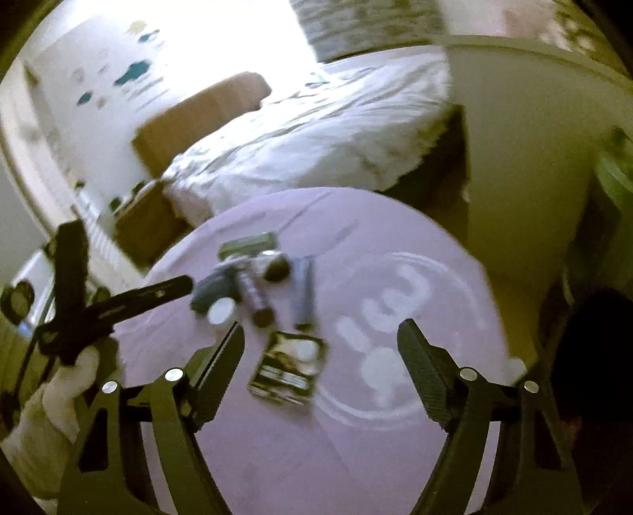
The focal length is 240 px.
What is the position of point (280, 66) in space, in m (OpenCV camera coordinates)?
(-0.402, -2.131, 1.955)

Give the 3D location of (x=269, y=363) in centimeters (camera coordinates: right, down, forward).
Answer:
(-4.4, 9.0, 20.6)

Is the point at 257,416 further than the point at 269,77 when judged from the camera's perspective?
No

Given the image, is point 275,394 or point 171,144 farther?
point 171,144

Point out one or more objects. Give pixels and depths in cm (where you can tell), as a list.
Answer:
- dark bin (593,357)
- dark printed wrapper (289,369): 19.6 cm

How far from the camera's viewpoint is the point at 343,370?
0.587 feet

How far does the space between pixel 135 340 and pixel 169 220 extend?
6.005 ft

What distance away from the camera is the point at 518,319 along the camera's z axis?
561mm

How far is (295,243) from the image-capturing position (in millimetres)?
305

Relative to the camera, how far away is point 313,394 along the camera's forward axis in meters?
0.174

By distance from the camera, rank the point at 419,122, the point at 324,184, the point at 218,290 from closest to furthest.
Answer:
1. the point at 218,290
2. the point at 324,184
3. the point at 419,122

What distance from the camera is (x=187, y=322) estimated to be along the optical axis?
28.3 cm

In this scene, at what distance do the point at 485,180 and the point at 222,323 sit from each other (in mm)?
680

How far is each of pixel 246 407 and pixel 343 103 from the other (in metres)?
1.546

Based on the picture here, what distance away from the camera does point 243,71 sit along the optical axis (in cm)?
200.8

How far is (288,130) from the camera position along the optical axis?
1.169 metres

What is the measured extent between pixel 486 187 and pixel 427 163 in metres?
0.418

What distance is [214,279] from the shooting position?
10.76 inches
